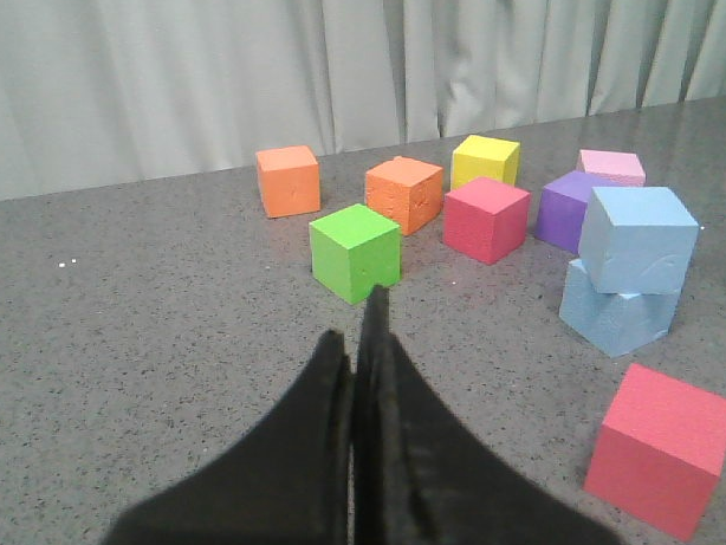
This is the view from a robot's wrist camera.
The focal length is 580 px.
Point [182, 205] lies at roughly 69.7 cm from the camera.
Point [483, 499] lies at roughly 6.6 cm from the camera.
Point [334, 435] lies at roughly 8.6 cm from the camera.
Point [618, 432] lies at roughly 32.8 cm from the camera.
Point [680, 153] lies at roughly 78.9 cm from the camera.
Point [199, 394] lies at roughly 44.1 cm from the camera.
